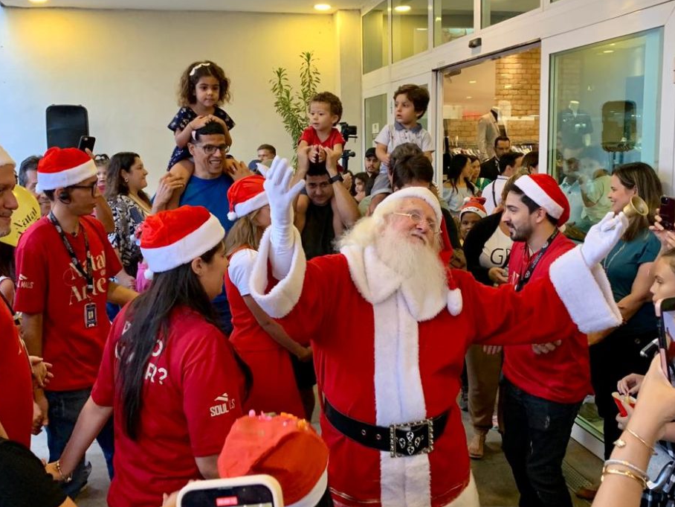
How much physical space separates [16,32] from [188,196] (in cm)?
690

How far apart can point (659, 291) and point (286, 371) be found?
1.43m

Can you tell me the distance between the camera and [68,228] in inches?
106

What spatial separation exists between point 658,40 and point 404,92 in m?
1.91

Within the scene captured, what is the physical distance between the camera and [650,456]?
1.01m

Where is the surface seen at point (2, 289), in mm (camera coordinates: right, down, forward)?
(-1647, 179, 3048)

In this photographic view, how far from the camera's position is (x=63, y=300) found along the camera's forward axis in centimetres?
260

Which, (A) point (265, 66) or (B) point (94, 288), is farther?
(A) point (265, 66)

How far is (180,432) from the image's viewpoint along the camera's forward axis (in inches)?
68.6

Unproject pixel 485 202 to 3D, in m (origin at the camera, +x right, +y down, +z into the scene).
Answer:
(1.19, -0.41, 4.93)

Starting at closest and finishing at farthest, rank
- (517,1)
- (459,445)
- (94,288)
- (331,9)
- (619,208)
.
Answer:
(459,445) → (94,288) → (619,208) → (517,1) → (331,9)

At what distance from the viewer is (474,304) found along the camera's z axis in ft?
6.58

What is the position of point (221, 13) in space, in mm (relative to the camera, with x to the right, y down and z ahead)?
(-1668, -3457, 8902)

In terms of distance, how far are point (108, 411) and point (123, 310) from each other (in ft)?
1.01

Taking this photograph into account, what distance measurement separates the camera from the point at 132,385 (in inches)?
68.1

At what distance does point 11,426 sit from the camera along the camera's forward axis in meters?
1.81

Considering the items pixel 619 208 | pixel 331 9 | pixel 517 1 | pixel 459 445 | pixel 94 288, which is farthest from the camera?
pixel 331 9

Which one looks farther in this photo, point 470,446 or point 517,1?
point 517,1

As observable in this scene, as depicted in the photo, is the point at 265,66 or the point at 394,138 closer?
the point at 394,138

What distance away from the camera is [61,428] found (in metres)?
2.68

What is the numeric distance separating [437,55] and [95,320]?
4843 mm

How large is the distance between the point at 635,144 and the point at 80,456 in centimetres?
332

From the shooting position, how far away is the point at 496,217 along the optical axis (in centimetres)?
378
